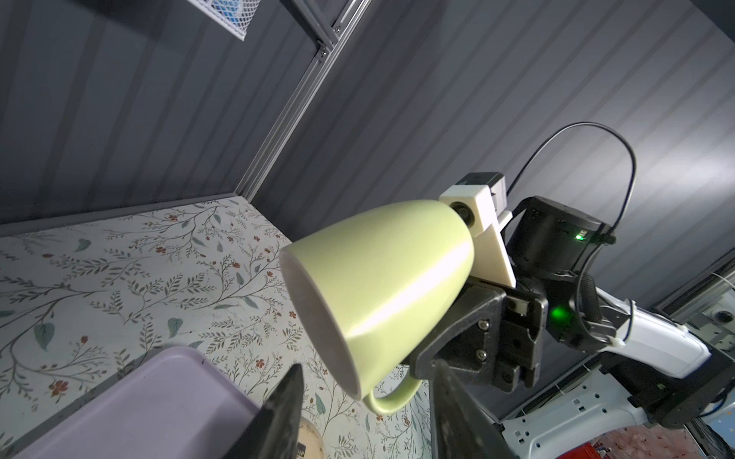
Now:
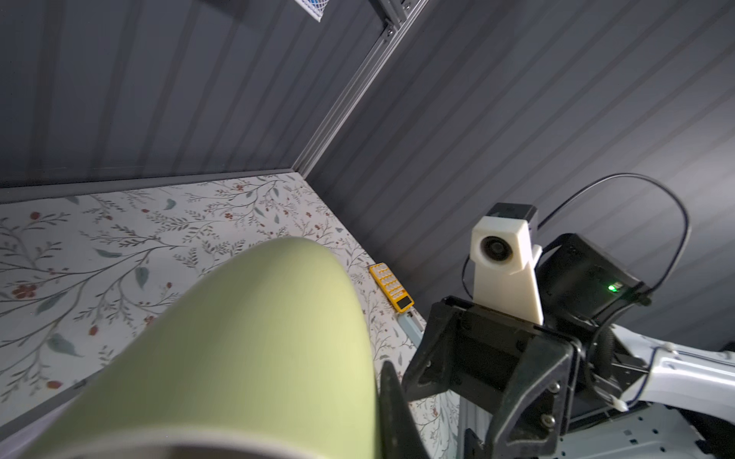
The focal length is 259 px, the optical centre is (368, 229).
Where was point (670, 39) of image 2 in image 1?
[556, 58]
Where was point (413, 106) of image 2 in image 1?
[354, 122]
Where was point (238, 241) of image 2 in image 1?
[174, 276]
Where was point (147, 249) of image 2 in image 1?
[51, 301]
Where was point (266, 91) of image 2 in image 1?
[195, 114]
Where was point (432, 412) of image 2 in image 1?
[404, 422]
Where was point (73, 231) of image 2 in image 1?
out of view
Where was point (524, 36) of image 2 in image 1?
[444, 56]
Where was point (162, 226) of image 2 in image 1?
[73, 271]
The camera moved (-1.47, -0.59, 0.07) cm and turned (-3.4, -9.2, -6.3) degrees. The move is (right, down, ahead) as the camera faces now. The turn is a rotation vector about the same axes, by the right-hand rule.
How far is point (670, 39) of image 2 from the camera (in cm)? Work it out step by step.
Same point in image 1: (556, 58)
Lens distortion: small, but non-square pixels can throw off triangulation
Depth by eye ≈ 47.0 cm
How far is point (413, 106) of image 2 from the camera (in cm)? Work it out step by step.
Same point in image 1: (354, 122)
Lens distortion: small, but non-square pixels can throw off triangulation
Depth by eye ≈ 66.0 cm
